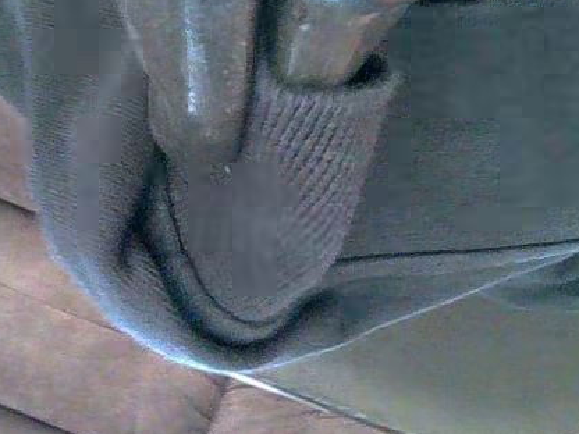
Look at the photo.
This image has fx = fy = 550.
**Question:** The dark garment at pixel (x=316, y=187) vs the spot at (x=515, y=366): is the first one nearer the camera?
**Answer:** yes

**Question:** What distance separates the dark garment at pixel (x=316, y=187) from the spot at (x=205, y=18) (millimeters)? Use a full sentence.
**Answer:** The actual distance between the dark garment at pixel (x=316, y=187) and the spot at (x=205, y=18) is close to 23 mm.

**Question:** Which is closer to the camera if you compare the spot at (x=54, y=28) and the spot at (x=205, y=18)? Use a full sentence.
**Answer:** Comparing the spot at (x=54, y=28) and the spot at (x=205, y=18), the smaller distance from the camera belongs to the spot at (x=205, y=18).

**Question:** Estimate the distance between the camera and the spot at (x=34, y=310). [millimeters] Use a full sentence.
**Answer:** The estimated depth of the spot at (x=34, y=310) from the camera is 809 mm.

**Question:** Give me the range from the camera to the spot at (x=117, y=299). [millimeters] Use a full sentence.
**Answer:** The spot at (x=117, y=299) is at a depth of 87 mm.

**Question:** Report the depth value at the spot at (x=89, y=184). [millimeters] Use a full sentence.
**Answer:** The distance between the camera and the spot at (x=89, y=184) comes out to 84 mm.

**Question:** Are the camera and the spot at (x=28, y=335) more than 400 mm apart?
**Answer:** yes

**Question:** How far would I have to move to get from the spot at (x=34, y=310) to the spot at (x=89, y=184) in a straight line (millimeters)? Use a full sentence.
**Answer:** The direct distance between the spot at (x=34, y=310) and the spot at (x=89, y=184) works out to 819 mm.

